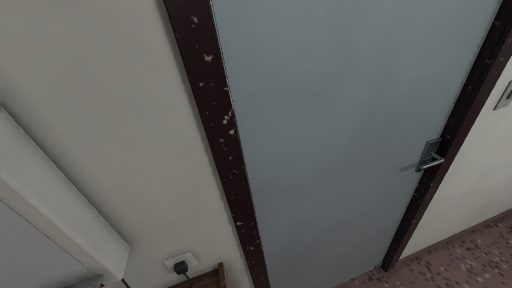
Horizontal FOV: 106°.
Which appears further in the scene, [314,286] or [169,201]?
[314,286]

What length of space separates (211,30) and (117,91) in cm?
20.3

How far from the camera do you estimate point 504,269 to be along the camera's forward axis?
1.302 metres

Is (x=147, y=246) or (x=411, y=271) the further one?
(x=411, y=271)

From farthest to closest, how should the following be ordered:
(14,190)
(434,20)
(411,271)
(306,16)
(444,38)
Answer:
(411,271) > (444,38) > (434,20) > (306,16) > (14,190)

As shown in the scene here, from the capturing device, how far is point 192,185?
20.15 inches

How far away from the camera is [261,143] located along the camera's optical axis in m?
0.547

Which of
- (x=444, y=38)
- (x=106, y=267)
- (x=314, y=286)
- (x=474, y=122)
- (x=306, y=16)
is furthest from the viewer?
(x=314, y=286)

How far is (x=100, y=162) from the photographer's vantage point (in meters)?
0.411

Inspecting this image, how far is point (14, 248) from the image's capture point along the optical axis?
1.151 ft

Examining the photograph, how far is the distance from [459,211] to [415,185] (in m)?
0.624

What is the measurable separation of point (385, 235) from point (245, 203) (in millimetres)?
1035

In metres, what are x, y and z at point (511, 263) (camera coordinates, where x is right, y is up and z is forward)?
(1.732, -0.810, 1.324)

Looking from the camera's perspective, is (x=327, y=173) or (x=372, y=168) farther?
(x=372, y=168)

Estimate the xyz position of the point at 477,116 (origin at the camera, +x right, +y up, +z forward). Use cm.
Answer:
(81.4, 10.1, 71.7)

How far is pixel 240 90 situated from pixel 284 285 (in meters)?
1.118

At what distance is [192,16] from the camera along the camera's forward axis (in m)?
0.320

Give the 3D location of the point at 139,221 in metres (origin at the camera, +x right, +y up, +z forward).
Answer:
(-0.310, -0.206, 0.520)

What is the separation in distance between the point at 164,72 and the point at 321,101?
15.37 inches

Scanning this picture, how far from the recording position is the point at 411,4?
1.545ft

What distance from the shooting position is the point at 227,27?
0.382 m

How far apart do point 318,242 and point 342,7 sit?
0.937 metres

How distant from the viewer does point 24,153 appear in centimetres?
32.9
